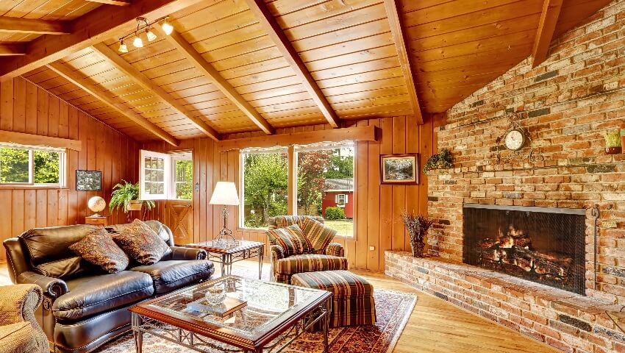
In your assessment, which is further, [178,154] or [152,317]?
[178,154]

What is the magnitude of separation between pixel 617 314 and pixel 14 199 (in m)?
7.53

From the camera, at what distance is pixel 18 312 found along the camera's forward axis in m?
1.81

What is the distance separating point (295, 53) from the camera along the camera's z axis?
369 centimetres

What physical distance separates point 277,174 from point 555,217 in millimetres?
4062

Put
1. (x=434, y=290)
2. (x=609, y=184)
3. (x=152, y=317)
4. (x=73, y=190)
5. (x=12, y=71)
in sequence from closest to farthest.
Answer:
(x=152, y=317) < (x=609, y=184) < (x=434, y=290) < (x=12, y=71) < (x=73, y=190)

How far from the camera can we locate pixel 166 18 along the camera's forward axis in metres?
3.28

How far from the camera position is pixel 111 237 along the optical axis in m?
3.19

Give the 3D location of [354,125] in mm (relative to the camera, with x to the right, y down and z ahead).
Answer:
(614, -755, 4926)

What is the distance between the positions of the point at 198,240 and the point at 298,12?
4.74 metres

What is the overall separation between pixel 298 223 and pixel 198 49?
238 cm

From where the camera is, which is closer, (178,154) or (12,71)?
(12,71)

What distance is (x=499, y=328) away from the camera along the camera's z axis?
2.98 metres

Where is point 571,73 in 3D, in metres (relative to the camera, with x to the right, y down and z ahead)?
(2.29, -0.91, 2.95)

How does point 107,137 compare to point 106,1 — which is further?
point 107,137

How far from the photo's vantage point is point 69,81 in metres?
5.34

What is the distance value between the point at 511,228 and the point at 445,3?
7.60 ft

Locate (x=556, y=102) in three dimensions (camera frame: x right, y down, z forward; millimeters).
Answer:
(2238, -676, 3053)

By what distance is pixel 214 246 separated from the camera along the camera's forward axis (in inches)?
151

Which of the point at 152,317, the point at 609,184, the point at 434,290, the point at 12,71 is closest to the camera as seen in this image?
the point at 152,317

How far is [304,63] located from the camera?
386 cm

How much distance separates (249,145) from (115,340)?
3.68m

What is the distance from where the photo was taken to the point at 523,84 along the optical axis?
11.1ft
